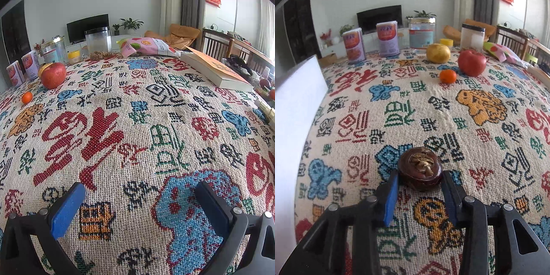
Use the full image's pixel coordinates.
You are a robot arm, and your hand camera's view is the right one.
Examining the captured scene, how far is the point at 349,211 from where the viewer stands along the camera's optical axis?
0.066 meters

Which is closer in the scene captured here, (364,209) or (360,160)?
(364,209)

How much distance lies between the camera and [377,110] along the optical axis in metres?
0.198

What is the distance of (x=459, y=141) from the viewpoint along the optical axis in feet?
0.502

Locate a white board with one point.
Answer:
(277, 135)

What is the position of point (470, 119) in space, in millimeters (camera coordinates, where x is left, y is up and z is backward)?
(-82, 25, -174)

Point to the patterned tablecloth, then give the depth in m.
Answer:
(475, 131), 0.162 m

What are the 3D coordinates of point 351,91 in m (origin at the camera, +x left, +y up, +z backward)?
(0.128, 0.096, -0.244)

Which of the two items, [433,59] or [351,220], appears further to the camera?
[433,59]

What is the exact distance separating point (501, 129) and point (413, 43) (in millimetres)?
367

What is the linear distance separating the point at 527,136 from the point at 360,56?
0.482 metres

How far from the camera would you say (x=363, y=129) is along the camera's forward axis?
175mm

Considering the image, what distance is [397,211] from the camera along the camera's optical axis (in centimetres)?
11.0

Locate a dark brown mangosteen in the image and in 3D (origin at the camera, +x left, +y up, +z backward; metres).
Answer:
(420, 170), at (-0.006, -0.026, -0.102)

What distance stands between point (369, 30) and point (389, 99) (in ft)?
9.269

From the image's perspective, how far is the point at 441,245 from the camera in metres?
0.087

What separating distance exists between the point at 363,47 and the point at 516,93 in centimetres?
46.3

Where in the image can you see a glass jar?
[422, 34]

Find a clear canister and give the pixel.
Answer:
(472, 38)

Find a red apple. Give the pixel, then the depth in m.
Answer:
[472,62], 0.229 m

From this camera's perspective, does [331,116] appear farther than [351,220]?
Yes

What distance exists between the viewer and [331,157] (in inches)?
5.90

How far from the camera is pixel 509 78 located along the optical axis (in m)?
0.267
